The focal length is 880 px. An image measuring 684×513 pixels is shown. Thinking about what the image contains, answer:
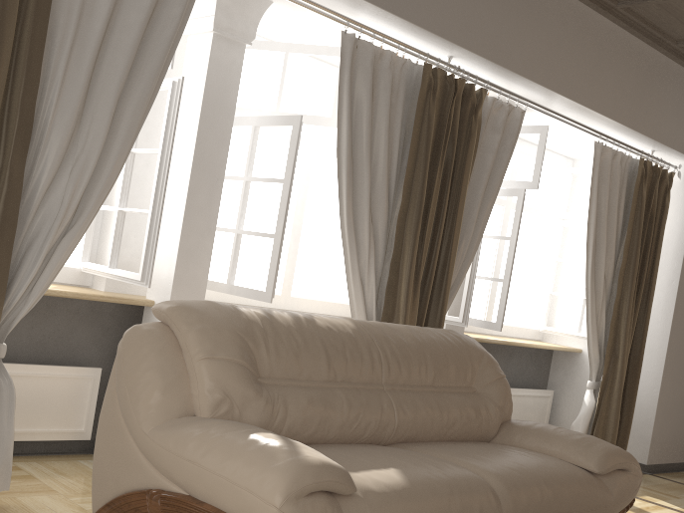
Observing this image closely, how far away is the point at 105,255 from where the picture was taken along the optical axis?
426 cm

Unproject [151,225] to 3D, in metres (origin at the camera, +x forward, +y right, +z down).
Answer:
(3.74, -0.81, -0.13)

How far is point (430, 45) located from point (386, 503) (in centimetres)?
270

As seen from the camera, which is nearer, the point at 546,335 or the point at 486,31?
the point at 486,31

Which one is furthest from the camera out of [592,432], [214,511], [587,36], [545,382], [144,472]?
[545,382]

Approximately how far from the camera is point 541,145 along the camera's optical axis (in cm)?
579

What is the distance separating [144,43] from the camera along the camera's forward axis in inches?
137

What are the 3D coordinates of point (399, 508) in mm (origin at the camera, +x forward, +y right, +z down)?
(2652, 173, 758)

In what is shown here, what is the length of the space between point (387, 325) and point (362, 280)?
2.47 feet

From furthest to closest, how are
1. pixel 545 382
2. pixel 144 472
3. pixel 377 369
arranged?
pixel 545 382, pixel 377 369, pixel 144 472

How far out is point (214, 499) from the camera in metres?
2.48

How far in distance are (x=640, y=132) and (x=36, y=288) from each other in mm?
4243

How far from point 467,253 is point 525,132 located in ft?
3.95

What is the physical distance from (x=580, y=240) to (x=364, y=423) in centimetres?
440

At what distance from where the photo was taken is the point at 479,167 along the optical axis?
509cm

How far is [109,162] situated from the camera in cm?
338

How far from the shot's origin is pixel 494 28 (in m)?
4.73

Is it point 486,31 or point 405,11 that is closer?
point 405,11

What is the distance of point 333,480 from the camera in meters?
2.45

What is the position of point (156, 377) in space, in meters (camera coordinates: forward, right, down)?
(2.84, -0.61, 0.39)

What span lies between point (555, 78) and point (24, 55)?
318 centimetres

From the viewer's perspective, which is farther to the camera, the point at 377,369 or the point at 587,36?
the point at 587,36

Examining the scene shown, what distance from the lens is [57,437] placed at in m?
4.00
